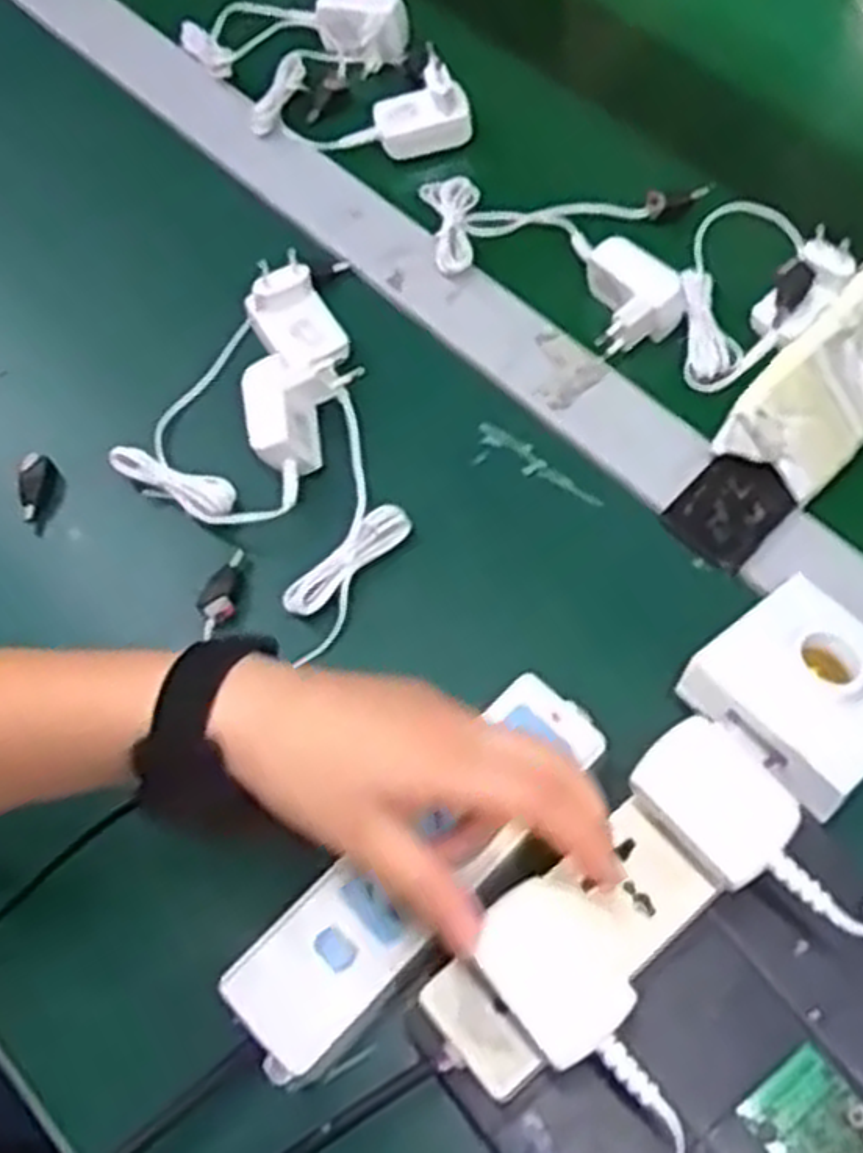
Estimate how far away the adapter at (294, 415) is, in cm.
61.1
